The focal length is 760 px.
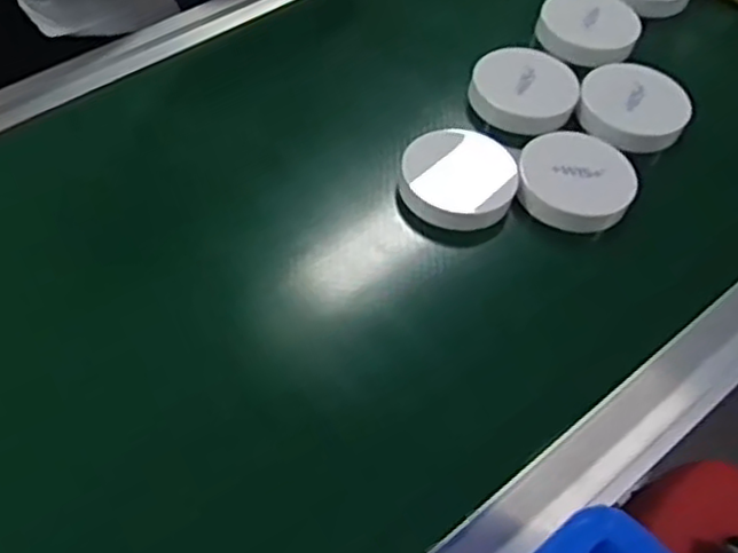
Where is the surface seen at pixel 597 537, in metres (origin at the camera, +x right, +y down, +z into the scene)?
(0.101, 0.118, 0.356)

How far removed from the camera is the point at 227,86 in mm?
746

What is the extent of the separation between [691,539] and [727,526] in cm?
4.7

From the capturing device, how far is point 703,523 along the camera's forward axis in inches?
36.49

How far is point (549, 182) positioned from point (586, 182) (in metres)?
0.025

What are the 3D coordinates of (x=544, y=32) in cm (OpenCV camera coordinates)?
(14.0, -19.9, 65.1)

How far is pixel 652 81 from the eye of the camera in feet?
1.982

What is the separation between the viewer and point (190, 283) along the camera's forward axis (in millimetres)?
779

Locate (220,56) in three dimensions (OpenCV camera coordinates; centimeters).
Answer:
(-14.9, -21.7, 74.9)

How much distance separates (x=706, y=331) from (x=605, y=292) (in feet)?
0.411

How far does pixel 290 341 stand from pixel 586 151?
0.352 metres

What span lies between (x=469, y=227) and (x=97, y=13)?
47.1 cm

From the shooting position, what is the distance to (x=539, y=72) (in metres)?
0.599

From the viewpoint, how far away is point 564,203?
527 millimetres

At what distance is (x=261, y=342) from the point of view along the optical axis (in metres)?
0.774

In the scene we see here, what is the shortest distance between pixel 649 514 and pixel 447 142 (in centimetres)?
61.5

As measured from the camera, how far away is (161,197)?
2.537 ft

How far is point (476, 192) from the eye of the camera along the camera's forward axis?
53.6 cm
